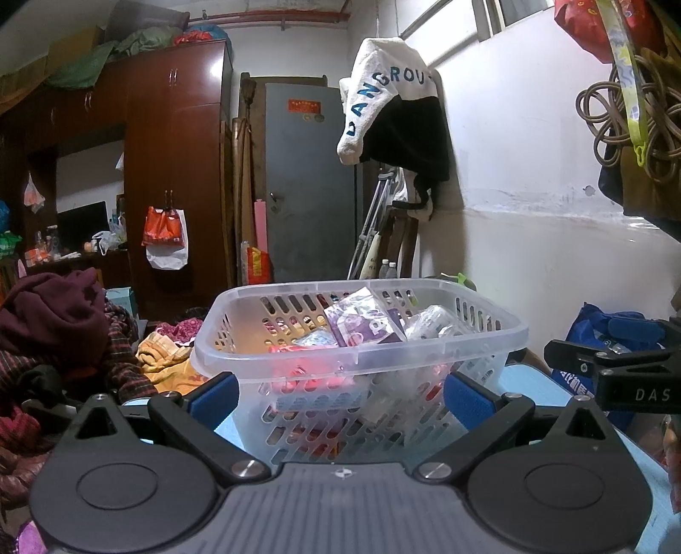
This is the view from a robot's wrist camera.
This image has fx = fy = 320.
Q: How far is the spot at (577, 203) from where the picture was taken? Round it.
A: Relative to the camera, the spot at (577, 203) sits at a depth of 63 cm.
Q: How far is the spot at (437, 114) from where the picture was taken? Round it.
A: Relative to the camera, the spot at (437, 114) sits at a depth of 115 cm.
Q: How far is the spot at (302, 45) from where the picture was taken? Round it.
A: Relative to the camera, the spot at (302, 45) sits at a depth of 224 cm.
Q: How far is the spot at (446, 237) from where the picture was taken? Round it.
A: Relative to the camera, the spot at (446, 237) sits at a depth of 132 cm.
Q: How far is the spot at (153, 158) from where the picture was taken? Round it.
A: Relative to the camera, the spot at (153, 158) sits at a depth of 184 cm.
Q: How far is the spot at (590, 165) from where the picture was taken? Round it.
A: Relative to the camera, the spot at (590, 165) sits at a depth of 56 cm.
